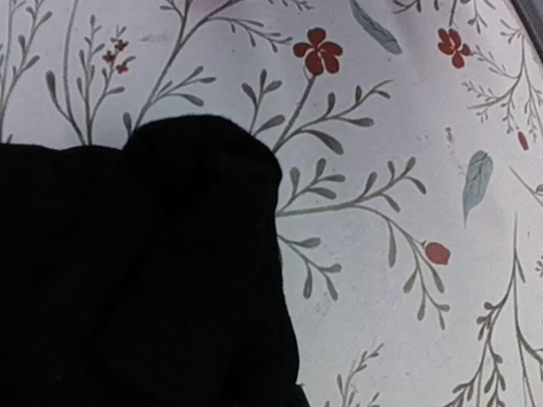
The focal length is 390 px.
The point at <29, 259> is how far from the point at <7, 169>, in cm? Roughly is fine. approximately 2 cm
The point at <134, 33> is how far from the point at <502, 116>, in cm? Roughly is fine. approximately 14 cm
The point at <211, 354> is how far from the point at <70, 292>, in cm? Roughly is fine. approximately 3 cm
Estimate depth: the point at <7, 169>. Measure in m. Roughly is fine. approximately 0.08 m
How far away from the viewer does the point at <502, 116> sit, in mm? approximately 141 mm
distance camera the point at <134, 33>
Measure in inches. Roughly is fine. approximately 4 in
